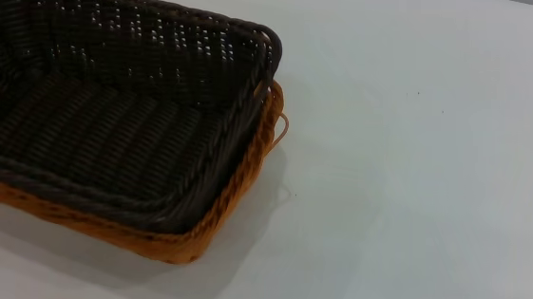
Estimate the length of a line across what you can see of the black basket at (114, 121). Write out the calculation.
Physical size ≈ 21.0 cm
Edges: (91, 236), (158, 1)
Size in the image = √((158 − 91)² + (236 − 1)²) = 244 px
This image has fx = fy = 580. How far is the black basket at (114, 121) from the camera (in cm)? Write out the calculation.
Distance = focal length × physical size / size in the image = 580 × 21.0 / 244 = 49.9 cm
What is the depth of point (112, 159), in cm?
52.6
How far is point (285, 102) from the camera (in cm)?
63.2
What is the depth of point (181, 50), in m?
0.52
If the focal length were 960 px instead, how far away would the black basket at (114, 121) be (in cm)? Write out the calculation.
Distance = focal length × physical size / size in the image = 960 × 21.0 / 244 = 82.6 cm
